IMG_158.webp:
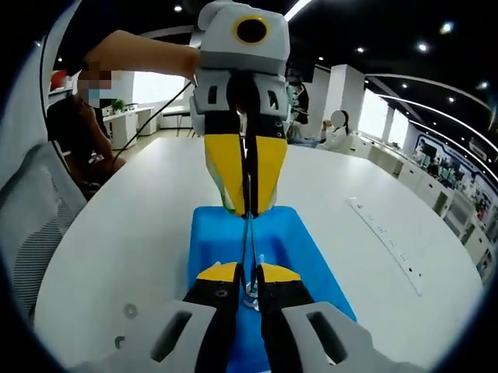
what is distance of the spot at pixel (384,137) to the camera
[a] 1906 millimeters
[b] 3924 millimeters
b
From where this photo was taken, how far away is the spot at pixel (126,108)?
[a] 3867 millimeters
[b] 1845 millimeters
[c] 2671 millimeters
c
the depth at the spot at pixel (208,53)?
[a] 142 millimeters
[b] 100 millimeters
b
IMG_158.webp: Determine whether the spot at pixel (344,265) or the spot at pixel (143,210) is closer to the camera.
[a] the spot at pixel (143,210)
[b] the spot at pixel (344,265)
b
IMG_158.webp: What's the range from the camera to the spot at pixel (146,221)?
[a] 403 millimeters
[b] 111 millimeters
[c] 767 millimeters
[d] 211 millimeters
d
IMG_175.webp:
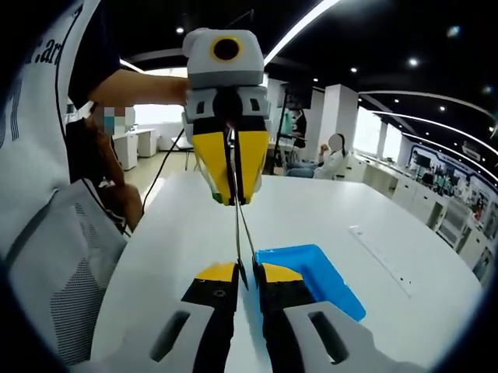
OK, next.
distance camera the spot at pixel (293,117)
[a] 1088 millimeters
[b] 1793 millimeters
b
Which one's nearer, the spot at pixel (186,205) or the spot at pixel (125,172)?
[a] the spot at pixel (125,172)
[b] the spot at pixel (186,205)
b
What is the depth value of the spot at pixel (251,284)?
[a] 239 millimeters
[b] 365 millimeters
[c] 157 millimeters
a
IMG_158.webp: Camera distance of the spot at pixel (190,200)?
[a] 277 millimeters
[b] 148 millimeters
a
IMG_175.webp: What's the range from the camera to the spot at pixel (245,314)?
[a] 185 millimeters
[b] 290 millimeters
a
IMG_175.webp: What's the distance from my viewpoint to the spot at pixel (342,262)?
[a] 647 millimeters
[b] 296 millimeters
b
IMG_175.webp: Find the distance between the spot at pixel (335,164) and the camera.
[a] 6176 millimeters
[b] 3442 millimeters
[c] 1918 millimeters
c
